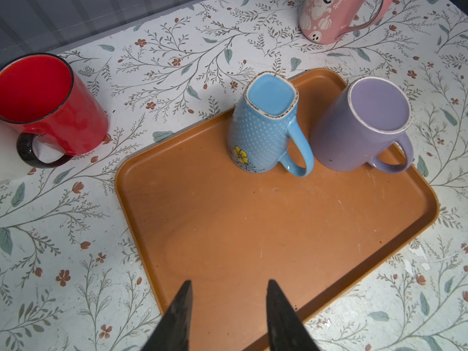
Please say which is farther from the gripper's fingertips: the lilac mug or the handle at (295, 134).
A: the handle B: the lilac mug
B

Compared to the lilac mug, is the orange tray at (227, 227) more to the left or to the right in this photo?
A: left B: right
A

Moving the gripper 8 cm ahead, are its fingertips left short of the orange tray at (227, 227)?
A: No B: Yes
B

